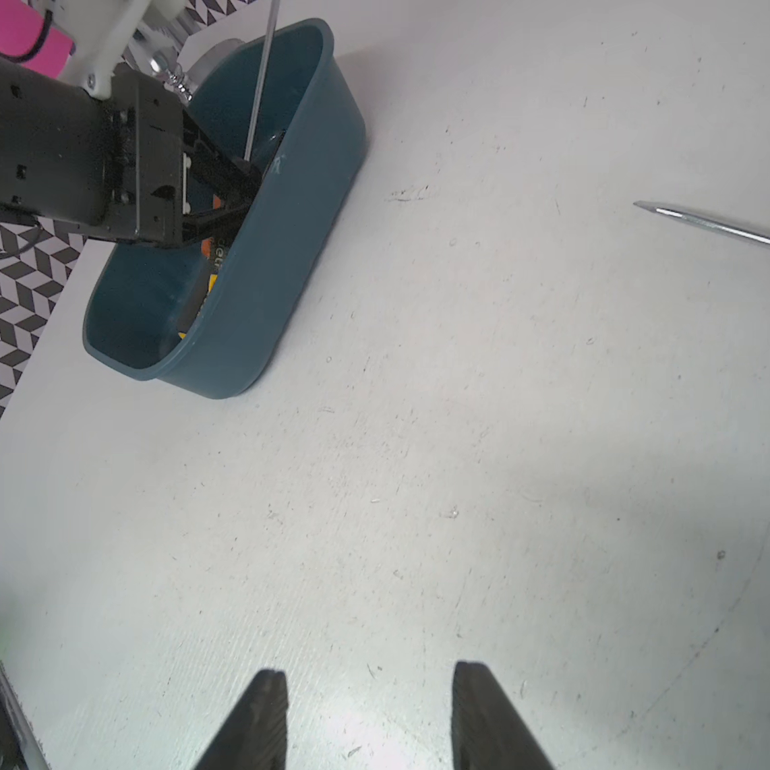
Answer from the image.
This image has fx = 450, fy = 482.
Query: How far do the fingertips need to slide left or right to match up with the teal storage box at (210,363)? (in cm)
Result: Left 8.1 centimeters
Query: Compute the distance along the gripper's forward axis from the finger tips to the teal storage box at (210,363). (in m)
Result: 0.193 meters
